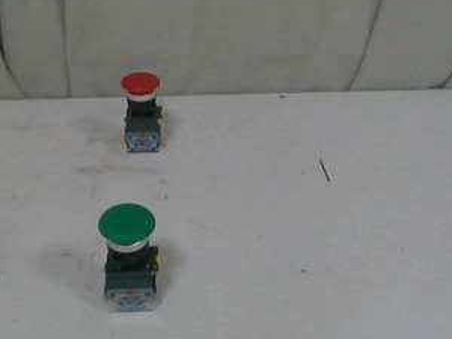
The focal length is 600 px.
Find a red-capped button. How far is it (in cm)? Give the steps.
Position in the image: (140, 85)
Opposite edges: (121, 84), (158, 84)
Span in pixels = 158 - 121 = 37 px
Physical span: about 3.6 cm
Distance from the camera = focal length * physical span / span in pixels = 600 * 3.6 / 37 = 58.4 cm
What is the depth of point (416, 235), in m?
0.502
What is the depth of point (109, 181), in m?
0.569
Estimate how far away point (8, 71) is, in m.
0.680
